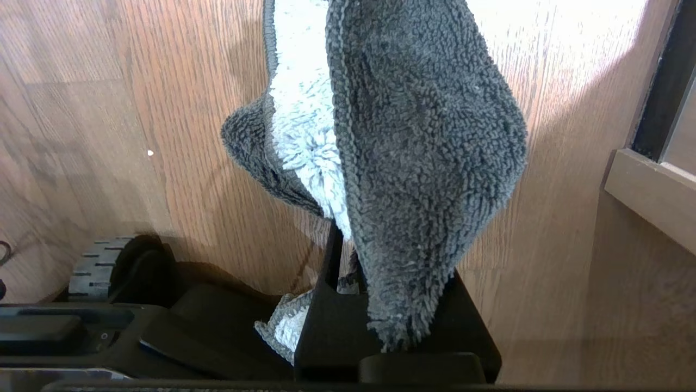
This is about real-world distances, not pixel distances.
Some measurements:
How far is the spot at pixel (629, 63) away from the spot at pixel (56, 49)?
67.0 cm

In the actual world, the spot at pixel (32, 277) is how far from the spot at pixel (689, 338)?
108.6 cm

So is the spot at pixel (252, 288) further from the camera than 100 cm, would you say?
No

